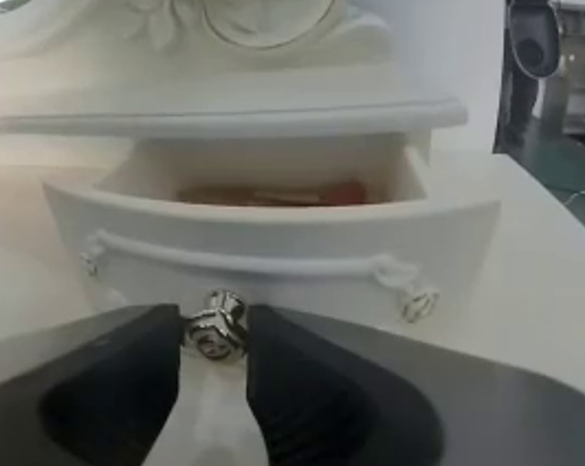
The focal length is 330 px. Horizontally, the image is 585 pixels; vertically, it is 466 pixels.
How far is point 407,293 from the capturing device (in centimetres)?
12.6

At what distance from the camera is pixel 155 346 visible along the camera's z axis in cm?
9.1

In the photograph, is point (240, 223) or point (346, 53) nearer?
point (240, 223)

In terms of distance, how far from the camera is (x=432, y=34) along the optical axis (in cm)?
25.1

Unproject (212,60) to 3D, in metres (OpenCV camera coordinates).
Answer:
(-0.064, -0.143, 0.245)

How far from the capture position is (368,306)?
0.126 meters

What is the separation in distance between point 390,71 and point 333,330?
218mm

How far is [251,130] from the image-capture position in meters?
0.139

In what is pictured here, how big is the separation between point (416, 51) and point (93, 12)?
0.964ft

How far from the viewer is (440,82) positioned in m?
0.275

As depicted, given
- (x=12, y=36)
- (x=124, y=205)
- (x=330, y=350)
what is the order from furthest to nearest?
(x=12, y=36), (x=124, y=205), (x=330, y=350)

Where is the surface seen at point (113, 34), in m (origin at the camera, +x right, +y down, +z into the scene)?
(-0.160, -0.177, 0.235)

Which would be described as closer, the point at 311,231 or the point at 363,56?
the point at 311,231

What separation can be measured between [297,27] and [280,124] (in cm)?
13.8

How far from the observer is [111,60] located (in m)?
0.252

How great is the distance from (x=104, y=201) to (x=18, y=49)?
30.4cm

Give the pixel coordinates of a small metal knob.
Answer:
[216,328]

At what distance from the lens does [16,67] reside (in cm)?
25.9
